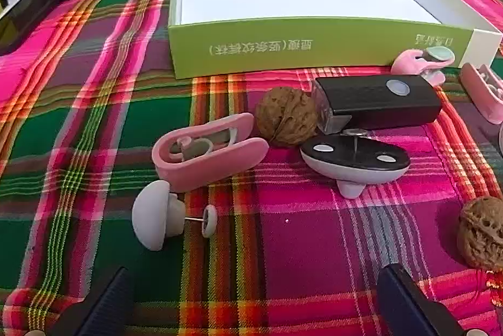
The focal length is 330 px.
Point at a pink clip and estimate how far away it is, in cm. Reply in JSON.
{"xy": [193, 157], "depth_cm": 14.0}
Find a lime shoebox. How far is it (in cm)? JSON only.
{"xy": [310, 26], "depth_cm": 17.3}
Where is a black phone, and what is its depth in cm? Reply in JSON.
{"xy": [12, 29], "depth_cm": 25.2}
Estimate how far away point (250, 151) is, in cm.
14.0
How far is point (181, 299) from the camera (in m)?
0.113
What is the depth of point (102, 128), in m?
0.168
